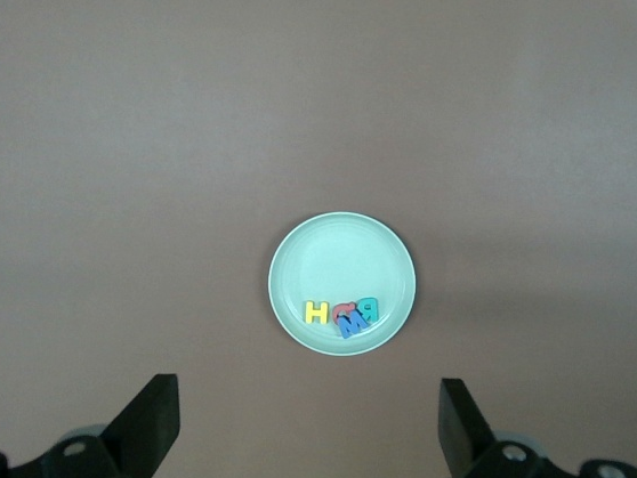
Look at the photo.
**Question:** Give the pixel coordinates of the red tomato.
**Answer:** I can't answer that: there isn't a red tomato in the photo.

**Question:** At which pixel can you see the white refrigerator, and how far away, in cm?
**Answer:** I can't tell, because I don't see any white refrigerator.

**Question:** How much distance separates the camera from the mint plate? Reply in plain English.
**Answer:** About 61.7 centimeters.

